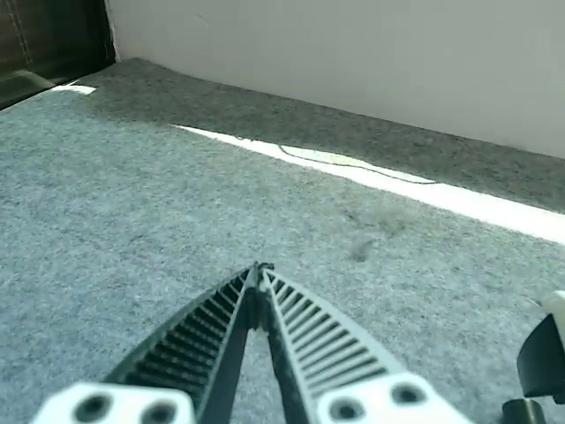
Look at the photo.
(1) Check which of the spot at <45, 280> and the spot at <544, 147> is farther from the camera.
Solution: spot at <544, 147>
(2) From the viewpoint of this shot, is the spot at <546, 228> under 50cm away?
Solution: Yes.
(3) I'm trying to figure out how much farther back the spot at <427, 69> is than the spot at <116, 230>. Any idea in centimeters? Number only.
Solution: 11.2
